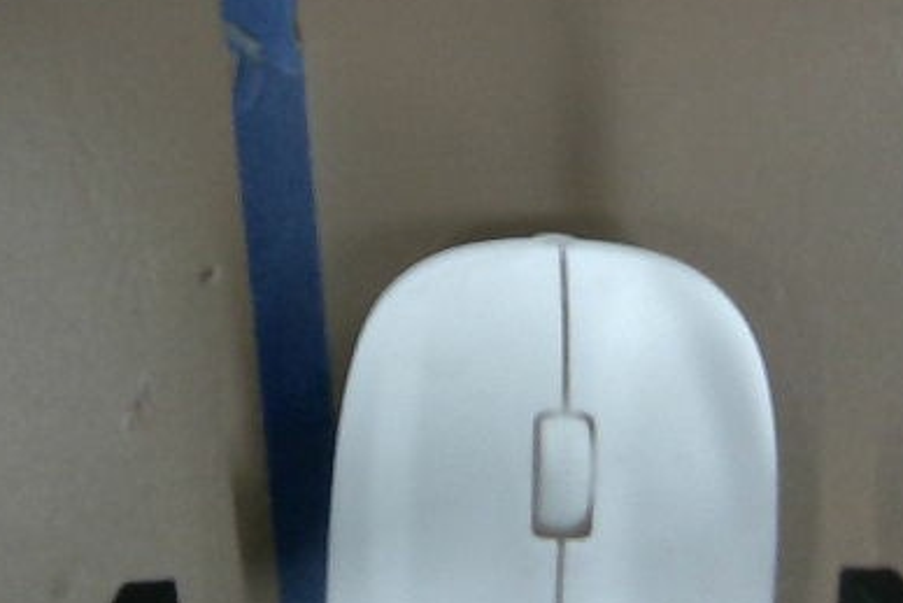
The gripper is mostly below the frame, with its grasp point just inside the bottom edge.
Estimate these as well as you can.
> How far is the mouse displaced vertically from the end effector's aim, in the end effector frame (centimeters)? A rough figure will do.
up by 2
